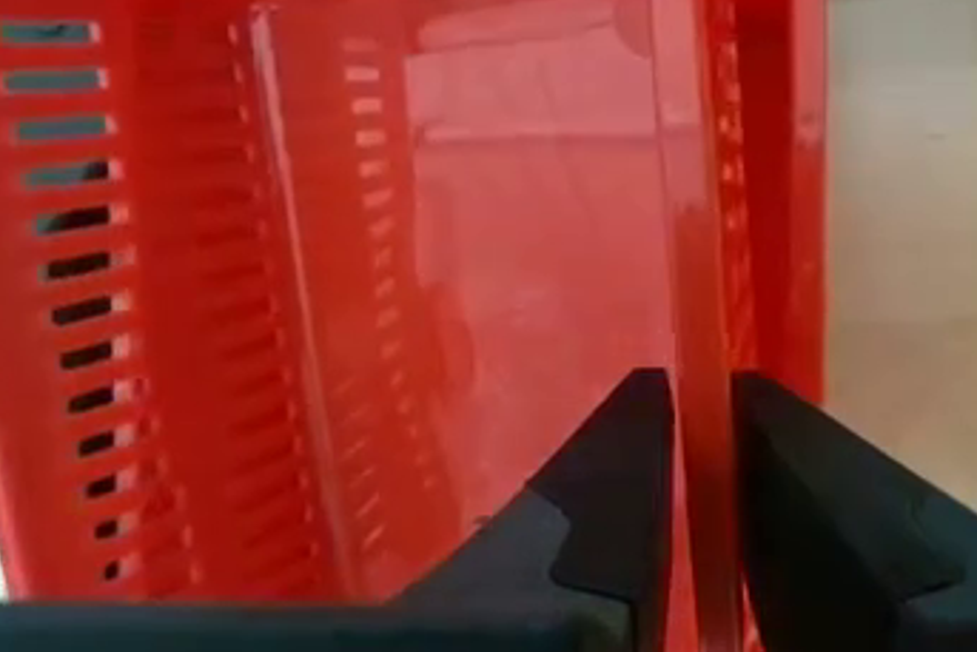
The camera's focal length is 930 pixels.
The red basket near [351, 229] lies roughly 95 millimeters from the fingertips.
